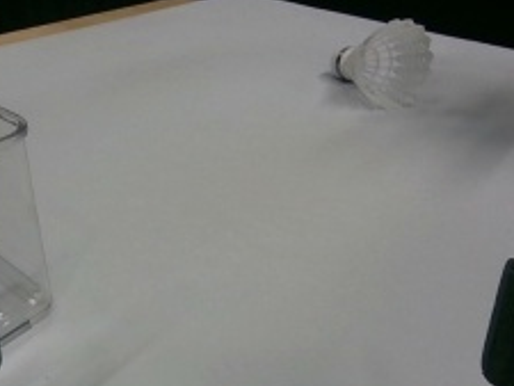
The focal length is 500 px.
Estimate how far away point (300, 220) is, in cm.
25.8
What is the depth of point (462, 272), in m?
0.23
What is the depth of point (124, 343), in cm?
18.9
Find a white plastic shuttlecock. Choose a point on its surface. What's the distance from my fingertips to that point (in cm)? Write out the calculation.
Where the fingertips would meet: pixel (236, 289), depth ≈ 11.4 cm
White plastic shuttlecock: pixel (384, 65), depth ≈ 38.0 cm
Ahead = object depth − fingertip depth = 38.0 − 11.4 = 26.6 cm
Right of the fingertips ≈ 13.7 cm
Down from the fingertips ≈ -15.5 cm
Distance = √(ahead² + right² + down²) = √(26.6² + 13.7² + (-15.5)²) = 33.7 cm
